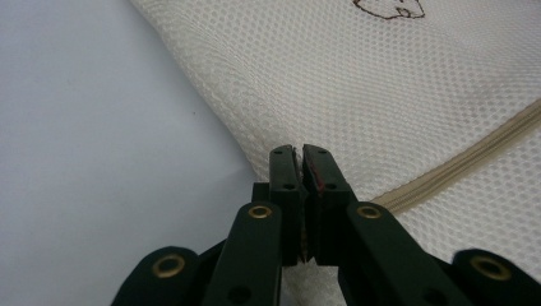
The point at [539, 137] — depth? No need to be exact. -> 15cm
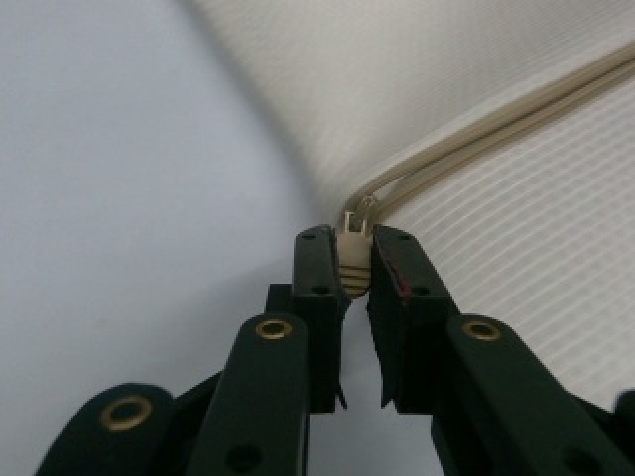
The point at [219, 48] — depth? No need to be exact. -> 18cm
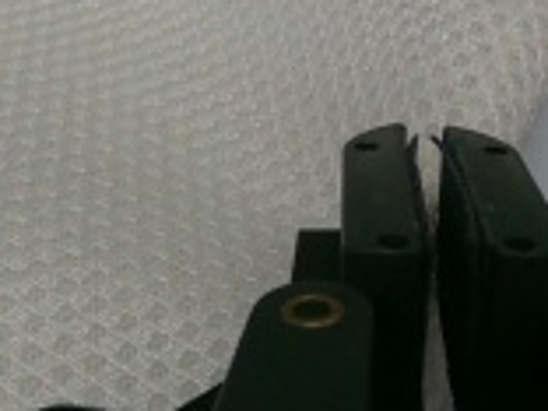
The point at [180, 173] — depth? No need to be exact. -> 12cm
